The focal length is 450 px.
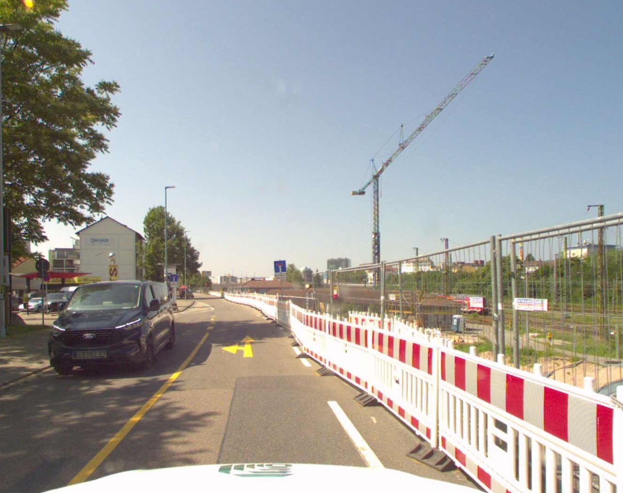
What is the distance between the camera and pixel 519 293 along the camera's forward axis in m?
4.20

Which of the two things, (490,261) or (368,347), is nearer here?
(490,261)

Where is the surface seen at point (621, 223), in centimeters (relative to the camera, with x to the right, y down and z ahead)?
(176, -11, 293)

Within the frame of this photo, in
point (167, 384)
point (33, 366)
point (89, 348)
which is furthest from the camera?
point (33, 366)

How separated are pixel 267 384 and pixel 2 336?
37.0 ft

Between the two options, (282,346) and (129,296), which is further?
(282,346)

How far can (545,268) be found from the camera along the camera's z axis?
11.6ft

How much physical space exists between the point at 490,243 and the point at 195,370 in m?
6.38

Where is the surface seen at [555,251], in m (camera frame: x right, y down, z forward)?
(1.62, 0.06, 3.37)

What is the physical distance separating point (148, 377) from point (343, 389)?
12.4ft

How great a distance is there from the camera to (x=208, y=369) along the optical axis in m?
8.73

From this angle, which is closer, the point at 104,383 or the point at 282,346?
the point at 104,383

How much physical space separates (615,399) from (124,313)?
1926cm

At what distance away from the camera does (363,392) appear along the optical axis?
20.7 feet

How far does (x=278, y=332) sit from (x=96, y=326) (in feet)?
27.4

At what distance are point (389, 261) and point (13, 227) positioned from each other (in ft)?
51.9

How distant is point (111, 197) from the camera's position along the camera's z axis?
19185 mm

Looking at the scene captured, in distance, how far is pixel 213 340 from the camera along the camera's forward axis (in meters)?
14.1

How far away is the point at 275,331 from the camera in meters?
16.6

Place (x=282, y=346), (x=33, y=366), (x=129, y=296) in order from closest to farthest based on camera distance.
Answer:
(x=33, y=366), (x=129, y=296), (x=282, y=346)

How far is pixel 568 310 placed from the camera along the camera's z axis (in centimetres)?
352

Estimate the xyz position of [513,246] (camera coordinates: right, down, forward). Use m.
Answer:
(1.65, 0.03, 4.09)

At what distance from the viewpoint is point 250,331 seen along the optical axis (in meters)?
16.7
